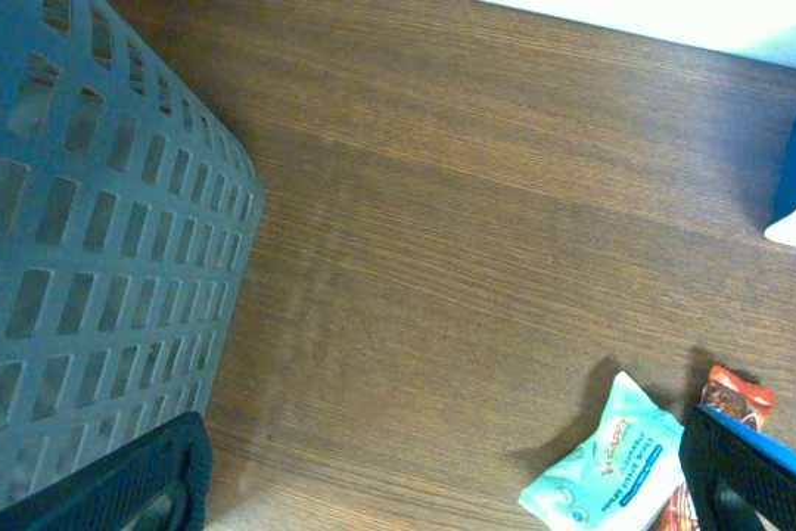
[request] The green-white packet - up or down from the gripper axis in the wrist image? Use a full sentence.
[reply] Aiming the end effector at the green-white packet requires, in the camera image, a move down.
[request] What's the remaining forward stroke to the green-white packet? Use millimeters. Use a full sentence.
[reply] The along-axis distance from the fingertips to the green-white packet works out to 166mm.
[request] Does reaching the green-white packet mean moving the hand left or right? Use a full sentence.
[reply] Relative to the gripper, the green-white packet is on the right.
